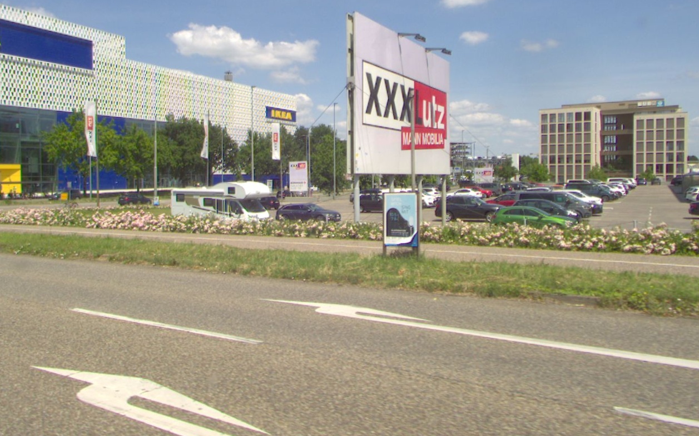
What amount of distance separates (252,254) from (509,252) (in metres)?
5.26

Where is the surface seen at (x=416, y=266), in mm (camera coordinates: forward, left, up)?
(8960, -1052, -743)

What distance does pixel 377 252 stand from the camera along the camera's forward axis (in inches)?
449

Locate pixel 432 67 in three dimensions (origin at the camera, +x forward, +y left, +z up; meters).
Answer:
(19.79, -2.97, 5.22)

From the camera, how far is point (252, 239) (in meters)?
14.6

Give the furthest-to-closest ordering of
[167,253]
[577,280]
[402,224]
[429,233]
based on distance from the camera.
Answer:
[429,233] > [167,253] > [402,224] > [577,280]

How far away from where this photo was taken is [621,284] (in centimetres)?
764

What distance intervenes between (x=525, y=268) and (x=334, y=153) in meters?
70.7

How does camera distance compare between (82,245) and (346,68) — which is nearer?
(82,245)

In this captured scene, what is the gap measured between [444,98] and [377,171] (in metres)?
6.40

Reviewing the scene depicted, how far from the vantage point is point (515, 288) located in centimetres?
781

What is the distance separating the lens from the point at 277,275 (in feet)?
30.7

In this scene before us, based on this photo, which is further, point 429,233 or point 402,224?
point 429,233

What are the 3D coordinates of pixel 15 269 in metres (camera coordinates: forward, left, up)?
(10.03, 6.44, -0.97)

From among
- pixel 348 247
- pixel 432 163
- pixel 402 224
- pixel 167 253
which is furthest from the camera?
pixel 432 163

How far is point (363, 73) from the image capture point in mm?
15019

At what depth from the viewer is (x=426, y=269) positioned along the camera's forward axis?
888cm

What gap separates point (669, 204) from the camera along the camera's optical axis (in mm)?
55526

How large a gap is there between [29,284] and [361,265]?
5414 millimetres

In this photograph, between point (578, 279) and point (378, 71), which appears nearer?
point (578, 279)

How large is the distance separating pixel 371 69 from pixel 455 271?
27.8ft

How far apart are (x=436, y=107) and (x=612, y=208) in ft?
126

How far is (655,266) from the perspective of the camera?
9873 millimetres
